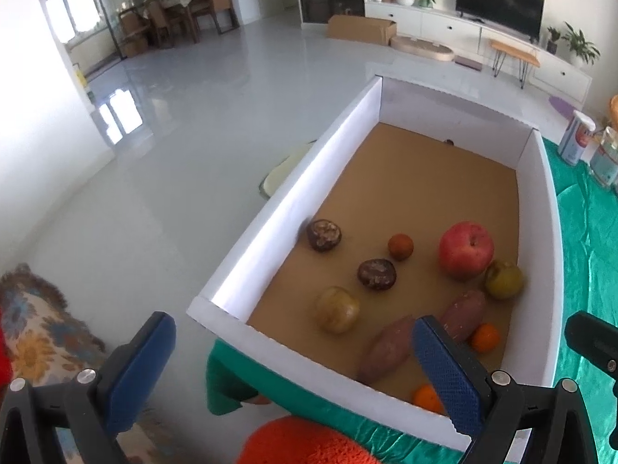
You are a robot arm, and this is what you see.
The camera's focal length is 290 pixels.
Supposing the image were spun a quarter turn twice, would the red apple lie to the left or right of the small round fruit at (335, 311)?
Left
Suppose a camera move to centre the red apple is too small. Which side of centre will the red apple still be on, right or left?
Right
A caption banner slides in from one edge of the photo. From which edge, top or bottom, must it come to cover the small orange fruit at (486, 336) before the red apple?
Bottom
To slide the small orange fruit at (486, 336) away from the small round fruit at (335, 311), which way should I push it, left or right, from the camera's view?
Right
